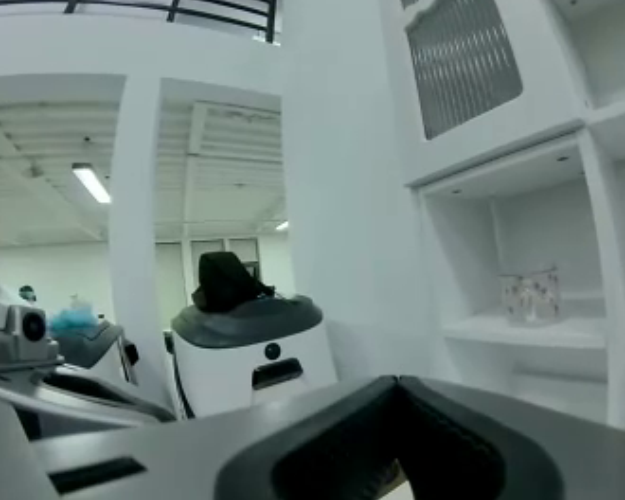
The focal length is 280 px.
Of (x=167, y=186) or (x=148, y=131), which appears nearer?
(x=148, y=131)

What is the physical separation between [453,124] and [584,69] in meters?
0.276

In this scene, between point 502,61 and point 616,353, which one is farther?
point 502,61

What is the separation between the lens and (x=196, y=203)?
15.413ft

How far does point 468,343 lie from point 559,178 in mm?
348

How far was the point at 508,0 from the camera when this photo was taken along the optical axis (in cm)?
24.8

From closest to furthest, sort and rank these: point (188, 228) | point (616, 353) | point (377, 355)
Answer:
point (616, 353), point (377, 355), point (188, 228)

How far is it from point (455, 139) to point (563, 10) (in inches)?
15.24

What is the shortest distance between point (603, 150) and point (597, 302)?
27.2 cm

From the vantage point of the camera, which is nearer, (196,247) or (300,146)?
(300,146)

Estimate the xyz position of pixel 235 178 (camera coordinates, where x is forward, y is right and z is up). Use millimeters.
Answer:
(3895, -1044, 932)

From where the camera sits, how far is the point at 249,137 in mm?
2839

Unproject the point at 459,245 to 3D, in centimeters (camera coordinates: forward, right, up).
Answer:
(47.1, 26.4, 0.8)

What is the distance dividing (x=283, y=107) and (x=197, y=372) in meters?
1.658

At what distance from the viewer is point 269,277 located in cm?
631.0

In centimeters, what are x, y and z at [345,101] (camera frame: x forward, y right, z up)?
(114.0, 11.5, 63.3)

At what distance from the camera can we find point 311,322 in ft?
3.312

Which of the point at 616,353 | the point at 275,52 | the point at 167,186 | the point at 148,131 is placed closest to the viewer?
the point at 616,353

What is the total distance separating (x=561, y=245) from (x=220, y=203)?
16.222 ft

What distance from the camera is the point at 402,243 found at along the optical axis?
2.827 ft

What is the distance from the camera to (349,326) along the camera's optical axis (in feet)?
3.937

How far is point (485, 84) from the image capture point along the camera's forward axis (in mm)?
307

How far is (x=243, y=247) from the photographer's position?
6.566 m
